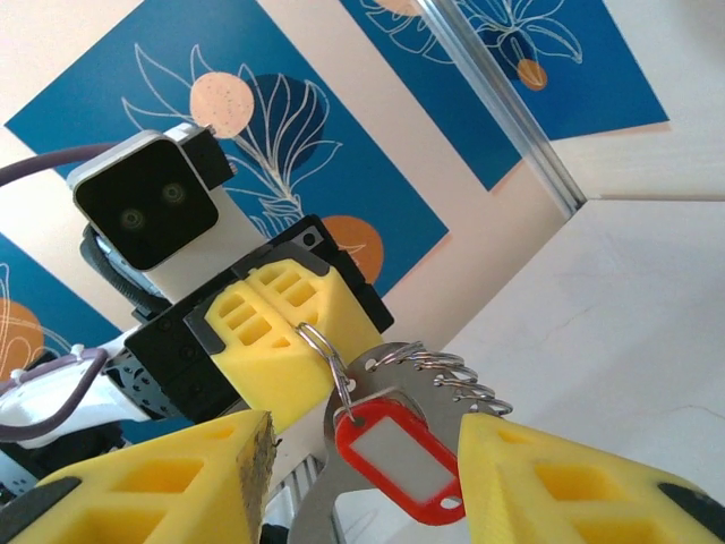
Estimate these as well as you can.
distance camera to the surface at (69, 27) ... 65 cm
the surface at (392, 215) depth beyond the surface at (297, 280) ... 66 cm
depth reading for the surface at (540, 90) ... 75 cm
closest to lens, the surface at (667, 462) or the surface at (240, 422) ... the surface at (240, 422)
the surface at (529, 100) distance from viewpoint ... 79 cm
